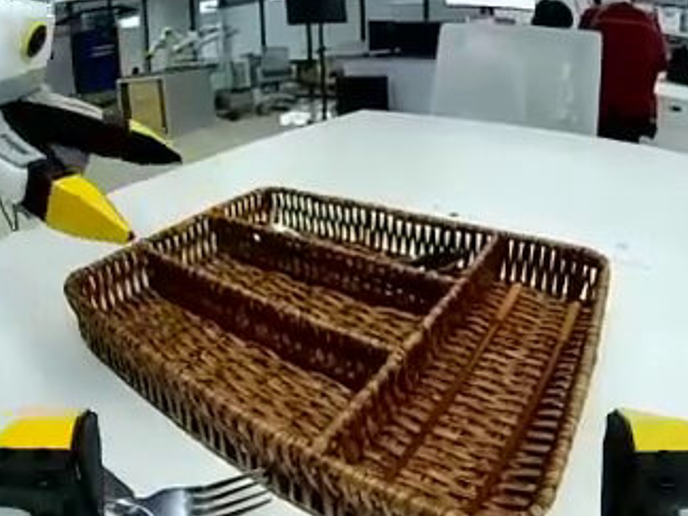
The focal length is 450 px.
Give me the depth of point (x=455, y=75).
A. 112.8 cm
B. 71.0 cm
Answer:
A
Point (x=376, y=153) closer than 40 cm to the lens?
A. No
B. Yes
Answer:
A
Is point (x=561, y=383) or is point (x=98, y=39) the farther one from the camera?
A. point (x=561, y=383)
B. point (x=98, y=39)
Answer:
B
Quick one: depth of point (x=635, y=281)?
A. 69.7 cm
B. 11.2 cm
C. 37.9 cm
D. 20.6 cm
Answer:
C
